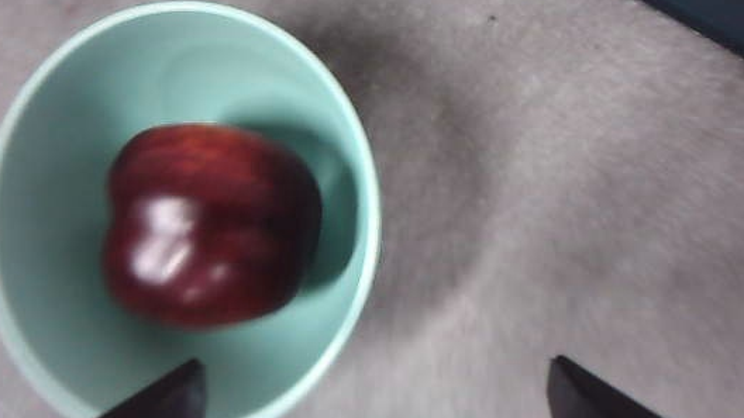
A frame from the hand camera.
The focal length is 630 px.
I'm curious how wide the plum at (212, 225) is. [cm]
6 centimetres
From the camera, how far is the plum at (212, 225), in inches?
7 inches
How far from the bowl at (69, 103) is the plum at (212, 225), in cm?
7 centimetres
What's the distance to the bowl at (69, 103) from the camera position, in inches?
8 inches
